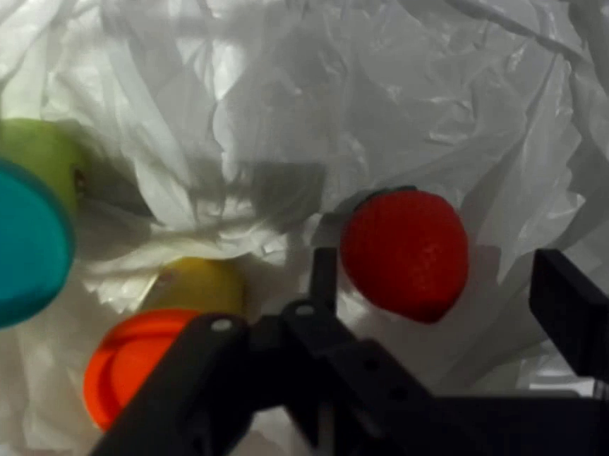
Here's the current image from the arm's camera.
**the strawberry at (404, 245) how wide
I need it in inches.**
1.7 inches or so.

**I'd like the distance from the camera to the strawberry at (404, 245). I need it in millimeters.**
Roughly 168 millimeters from the viewpoint.

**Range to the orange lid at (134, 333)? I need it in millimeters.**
Maybe 147 millimeters.

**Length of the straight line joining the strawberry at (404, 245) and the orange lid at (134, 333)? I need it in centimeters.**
That's roughly 8.5 centimeters.

